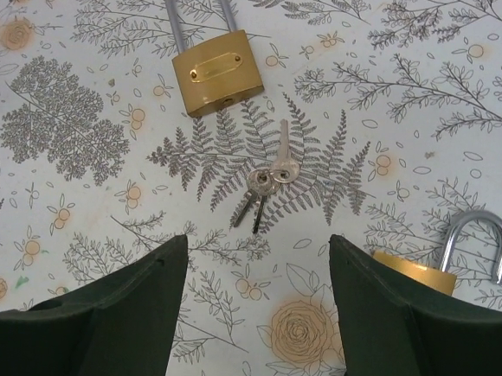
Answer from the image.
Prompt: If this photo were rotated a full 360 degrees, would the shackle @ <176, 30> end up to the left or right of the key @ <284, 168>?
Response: left

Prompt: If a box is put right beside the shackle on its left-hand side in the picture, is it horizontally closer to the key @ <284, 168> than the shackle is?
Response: no

